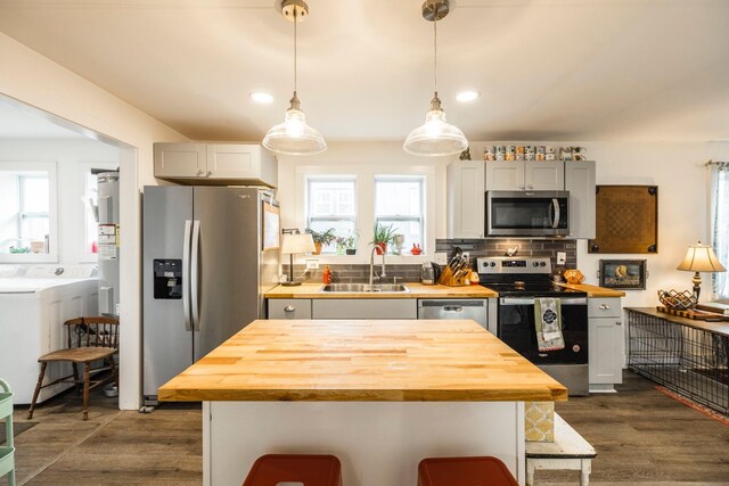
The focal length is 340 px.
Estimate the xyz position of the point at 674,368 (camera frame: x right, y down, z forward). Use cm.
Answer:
(321, 130, 354)

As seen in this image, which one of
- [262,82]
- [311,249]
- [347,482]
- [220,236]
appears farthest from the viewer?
[311,249]

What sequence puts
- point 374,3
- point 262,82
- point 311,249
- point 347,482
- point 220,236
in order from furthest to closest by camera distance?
point 311,249
point 220,236
point 262,82
point 374,3
point 347,482

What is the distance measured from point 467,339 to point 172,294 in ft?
7.85

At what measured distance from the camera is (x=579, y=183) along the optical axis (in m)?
3.33

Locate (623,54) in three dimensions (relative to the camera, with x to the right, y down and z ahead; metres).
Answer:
(1.50, -1.09, 1.98)

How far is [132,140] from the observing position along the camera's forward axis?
9.14ft

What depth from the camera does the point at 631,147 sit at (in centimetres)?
365

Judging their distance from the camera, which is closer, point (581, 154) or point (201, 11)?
point (201, 11)

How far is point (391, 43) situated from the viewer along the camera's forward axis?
1848 millimetres

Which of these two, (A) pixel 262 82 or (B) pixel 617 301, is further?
(B) pixel 617 301

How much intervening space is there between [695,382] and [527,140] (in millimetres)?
2853

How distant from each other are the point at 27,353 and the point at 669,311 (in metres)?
5.71

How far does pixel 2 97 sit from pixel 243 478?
2.29 meters

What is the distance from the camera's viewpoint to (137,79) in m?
2.28

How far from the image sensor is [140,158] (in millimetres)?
2883

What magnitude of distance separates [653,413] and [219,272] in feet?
12.0

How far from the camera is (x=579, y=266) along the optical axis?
144 inches

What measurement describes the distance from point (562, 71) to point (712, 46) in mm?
732

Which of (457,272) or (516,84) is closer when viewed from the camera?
(516,84)

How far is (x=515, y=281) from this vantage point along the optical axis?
3.52 meters

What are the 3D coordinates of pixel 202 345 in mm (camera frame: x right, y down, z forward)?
(-1339, 845, 2816)

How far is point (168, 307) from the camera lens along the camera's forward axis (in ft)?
9.26
